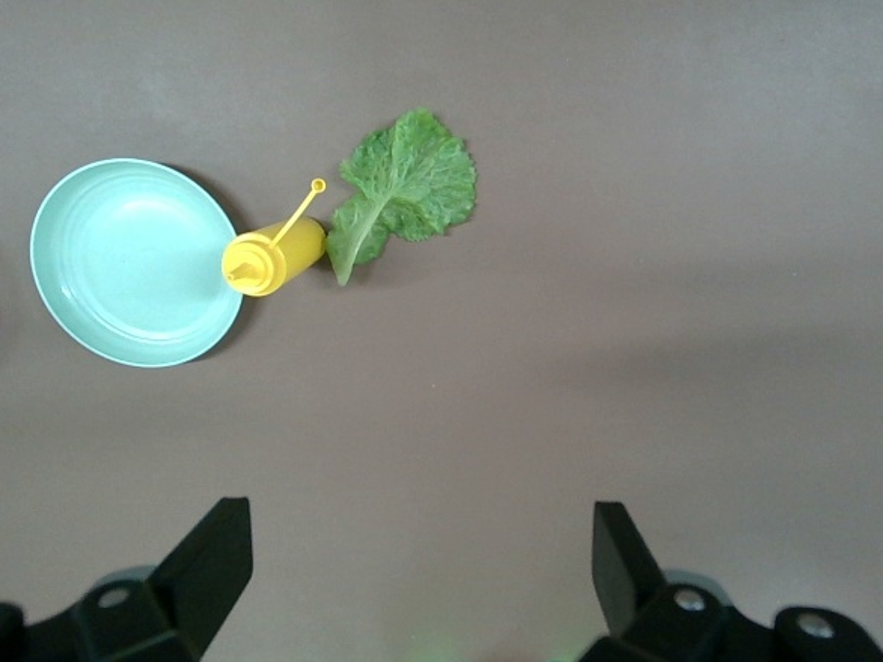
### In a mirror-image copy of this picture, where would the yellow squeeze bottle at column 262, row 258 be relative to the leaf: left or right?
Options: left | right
right

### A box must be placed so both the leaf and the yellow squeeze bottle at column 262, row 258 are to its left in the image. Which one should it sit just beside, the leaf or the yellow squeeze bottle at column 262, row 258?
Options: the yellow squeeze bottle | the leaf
the leaf

